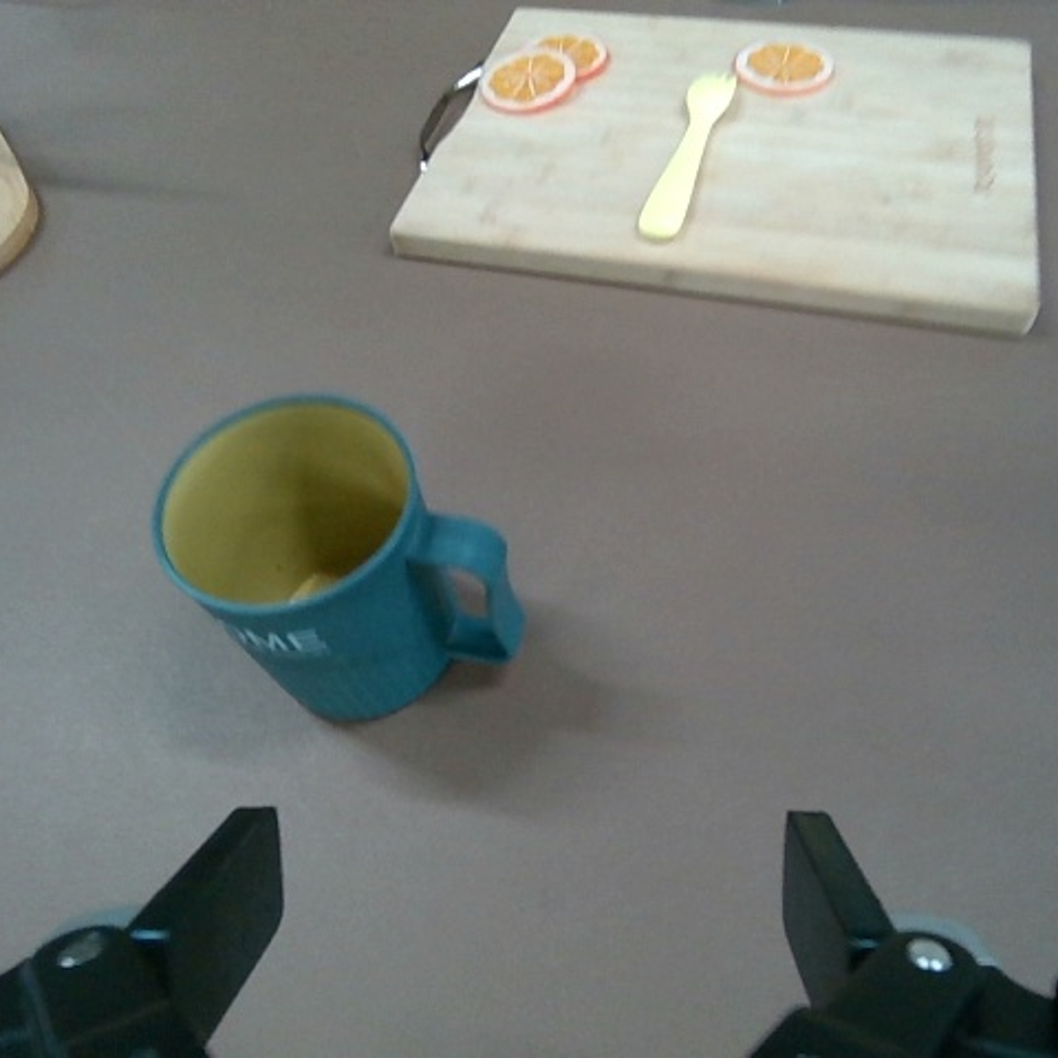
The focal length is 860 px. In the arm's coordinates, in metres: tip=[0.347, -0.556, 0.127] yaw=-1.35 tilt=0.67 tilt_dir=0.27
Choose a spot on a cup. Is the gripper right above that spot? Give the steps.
Cup: at (298, 530)
Going straight down, the gripper lands at: (578, 957)
Gap right in the picture ~ -0.104 m
Gap up in the picture ~ 0.147 m
Picture right, in the arm's axes = (cos(yaw), sin(yaw)) = (cos(-1.35), sin(-1.35)) = (0.219, -0.976)
Picture up, in the arm's axes = (-sin(yaw), cos(yaw)) = (0.976, 0.219)
Move = gap right * picture right + gap up * picture up = -0.104 * (0.219, -0.976) + 0.147 * (0.976, 0.219) = (0.121, 0.134) m
Goal = tip + move = (0.347, -0.556) + (0.121, 0.134) = (0.468, -0.422) m
Length of the move = sqrt(0.121**2 + 0.134**2) = 0.181 m
Lined up (within 0.02 m)? 0.181 >= 0.02, so no
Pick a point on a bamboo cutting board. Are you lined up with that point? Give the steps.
Bamboo cutting board: at (871, 197)
Going straight down, the gripper lands at: (578, 957)
Gap right in the picture ~ 0.161 m
Gap up in the picture ~ 0.354 m
Picture right, in the arm's axes = (cos(yaw), sin(yaw)) = (cos(-1.35), sin(-1.35)) = (0.219, -0.976)
Picture up, in the arm's axes = (-sin(yaw), cos(yaw)) = (0.976, 0.219)
Move = gap right * picture right + gap up * picture up = 0.161 * (0.219, -0.976) + 0.354 * (0.976, 0.219) = (0.381, -0.080) m
Goal = tip + move = (0.347, -0.556) + (0.381, -0.080) = (0.728, -0.636) m
Length of the move = sqrt(0.381**2 + (-0.080)**2) = 0.389 m
Lined up (within 0.02 m)? 0.389 >= 0.02, so no
